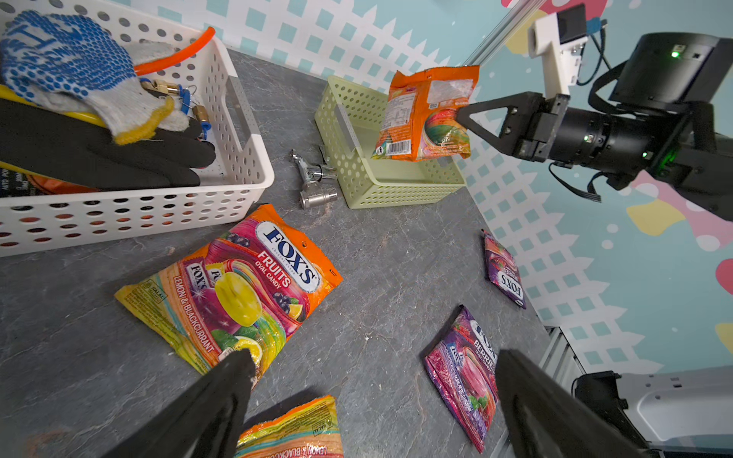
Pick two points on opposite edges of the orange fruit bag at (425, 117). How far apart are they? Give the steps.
Actual size: about 12.5 cm
Edges: (420, 161), (431, 68)
Size in pixels = sqrt((431 - 420)^2 + (161 - 68)^2) = 94 px
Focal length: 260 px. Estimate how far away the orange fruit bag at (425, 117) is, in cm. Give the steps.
Distance = focal length * actual size / size in pixels = 260 * 12.5 / 94 = 34.6 cm
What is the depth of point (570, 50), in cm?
27.2
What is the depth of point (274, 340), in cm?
25.4
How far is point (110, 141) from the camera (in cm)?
19.9
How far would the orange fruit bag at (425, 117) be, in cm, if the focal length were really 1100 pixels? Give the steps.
Distance = focal length * actual size / size in pixels = 1100 * 12.5 / 94 = 146.3 cm
